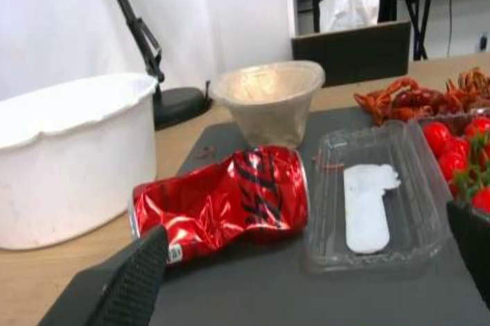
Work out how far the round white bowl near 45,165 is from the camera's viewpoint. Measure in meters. 0.303 m.
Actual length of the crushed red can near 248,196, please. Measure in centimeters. 13.4 cm.
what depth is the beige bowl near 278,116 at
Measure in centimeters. 38.0 cm.
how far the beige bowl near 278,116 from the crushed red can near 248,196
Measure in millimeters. 129 mm.
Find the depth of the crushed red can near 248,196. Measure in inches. 10.7 in.
